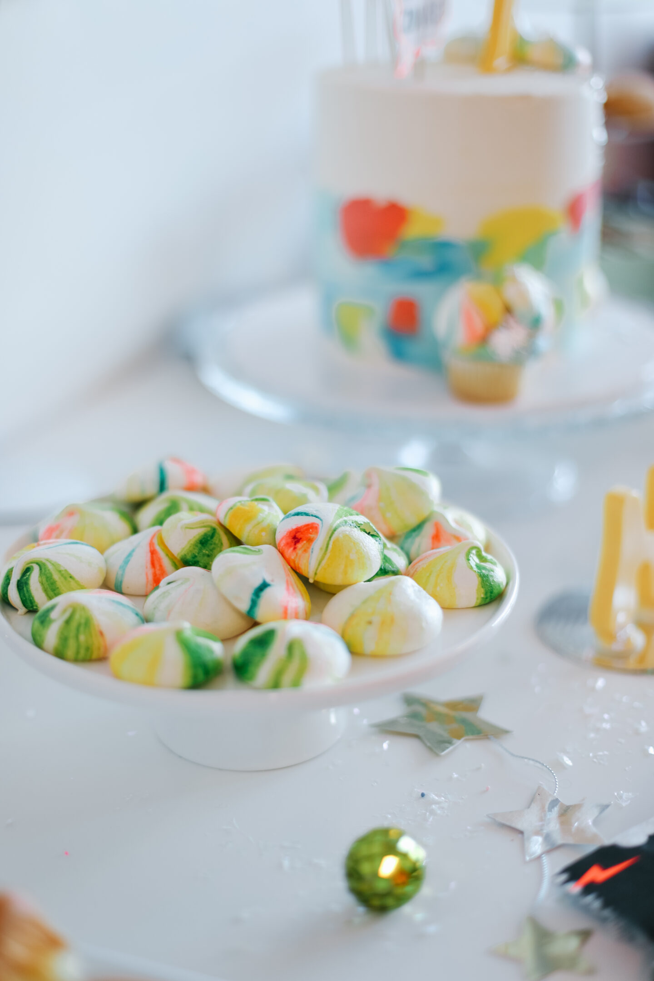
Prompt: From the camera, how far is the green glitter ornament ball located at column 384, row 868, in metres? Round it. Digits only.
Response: 0.51

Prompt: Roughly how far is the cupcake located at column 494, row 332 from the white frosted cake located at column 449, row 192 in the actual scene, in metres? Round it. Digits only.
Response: 0.07

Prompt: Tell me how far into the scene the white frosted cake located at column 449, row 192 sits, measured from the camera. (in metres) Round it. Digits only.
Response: 0.72

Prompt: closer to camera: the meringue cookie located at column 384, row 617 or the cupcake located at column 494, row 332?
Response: meringue cookie

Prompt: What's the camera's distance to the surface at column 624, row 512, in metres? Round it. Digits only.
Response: 0.63

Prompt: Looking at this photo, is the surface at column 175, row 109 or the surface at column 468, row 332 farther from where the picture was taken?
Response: surface at column 175, row 109

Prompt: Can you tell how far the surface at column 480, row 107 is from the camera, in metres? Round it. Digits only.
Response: 0.71

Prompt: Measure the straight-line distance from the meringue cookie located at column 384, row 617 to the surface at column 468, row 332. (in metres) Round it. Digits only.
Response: 0.22

